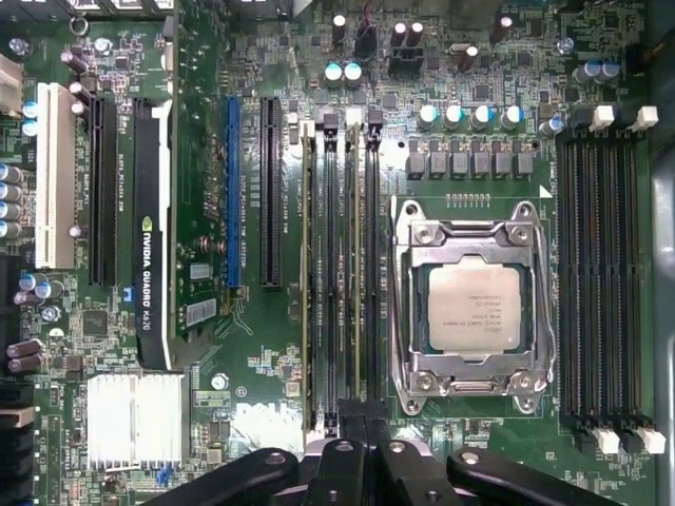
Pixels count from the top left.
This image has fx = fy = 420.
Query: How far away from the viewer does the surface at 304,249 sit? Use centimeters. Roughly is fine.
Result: 18
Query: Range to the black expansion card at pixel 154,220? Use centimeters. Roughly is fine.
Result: 13
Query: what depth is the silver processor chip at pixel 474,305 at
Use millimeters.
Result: 195
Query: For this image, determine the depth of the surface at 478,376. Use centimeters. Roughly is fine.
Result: 20
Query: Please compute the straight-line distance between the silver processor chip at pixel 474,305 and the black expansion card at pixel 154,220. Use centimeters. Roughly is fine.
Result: 14
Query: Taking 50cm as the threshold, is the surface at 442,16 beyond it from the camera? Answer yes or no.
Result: No
